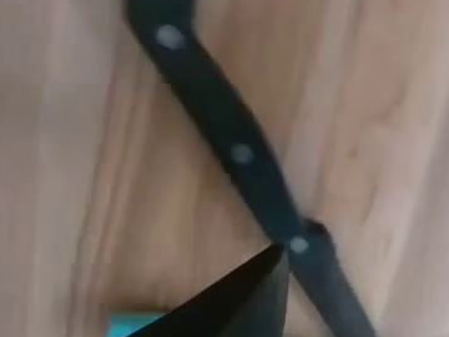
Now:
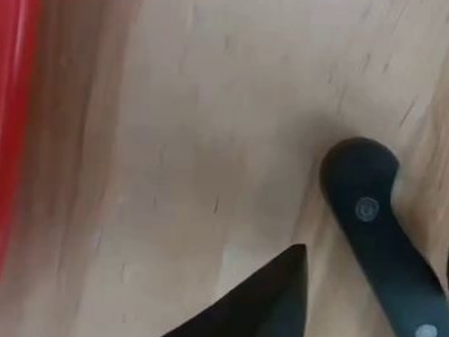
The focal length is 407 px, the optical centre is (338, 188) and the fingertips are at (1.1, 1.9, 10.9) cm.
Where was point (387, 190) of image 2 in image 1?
[187, 21]
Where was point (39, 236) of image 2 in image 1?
out of view
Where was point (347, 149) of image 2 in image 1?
out of view
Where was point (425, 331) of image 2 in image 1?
[240, 150]
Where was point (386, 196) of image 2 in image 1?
[187, 27]
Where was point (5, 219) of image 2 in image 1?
out of view
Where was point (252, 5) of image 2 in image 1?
out of view
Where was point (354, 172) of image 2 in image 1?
[152, 3]
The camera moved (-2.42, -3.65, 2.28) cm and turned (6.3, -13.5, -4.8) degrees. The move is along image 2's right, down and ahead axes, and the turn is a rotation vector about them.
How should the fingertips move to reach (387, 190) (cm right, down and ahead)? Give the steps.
Same point in image 1: (187, 21)
Lens distortion: small
Without the rotation = (187, 21) rotated by (-6.3, 13.5, 4.8) degrees = (304, 71)
Shift in y = 71 - 190 = -119 px
Pixels from centre = 71 - 188 = -117 px
Depth = (focal length * move down - pixels from centre * move ahead) / shift = (407 * (-3.65) - (-117) * 2.28) / (-119) = (-1485.55 - (-266.76)) / (-119) = -1218.79 / (-119) = 10.2 cm
Right of the camera = (x - centre x) * depth / focal length = (387 - 338) * 10.2 / 407 = 1.2 cm
Down from the camera = (y - centre y) * depth / focal length = (190 - 188) * 10.2 / 407 = 0.1 cm
From the fingertips = (right, down, depth) - fingertips = (1.2, 0.1, 10.2) - (1.1, 1.9, 10.9) = (0.1, -1.8, -0.7) cm
Would the fingertips close on that exact spot? no
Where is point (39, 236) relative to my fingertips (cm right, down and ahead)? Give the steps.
Same point in image 1: out of view, so can't triangulate
Estimated depth ~ 11.3 cm
Right of the camera ~ -8.5 cm
Down from the camera ~ 1.3 cm
From the fingertips = (right, down, depth) - fingertips = (-8.5, 1.3, 11.3) - (1.1, 1.9, 10.9) = (-9.6, -0.6, 0.4) cm
Would the fingertips close on that exact spot? no
